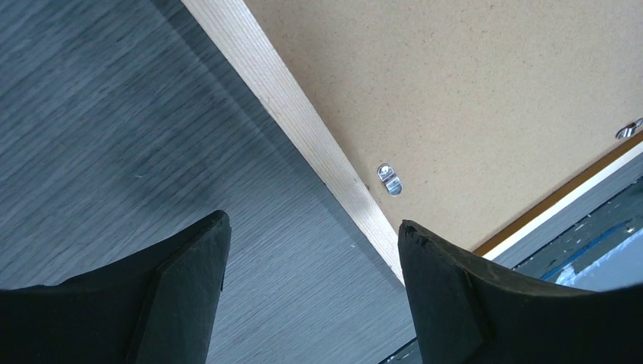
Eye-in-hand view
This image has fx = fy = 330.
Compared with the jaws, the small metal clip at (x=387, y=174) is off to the right.
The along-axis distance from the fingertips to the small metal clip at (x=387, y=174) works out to 3.4 cm.
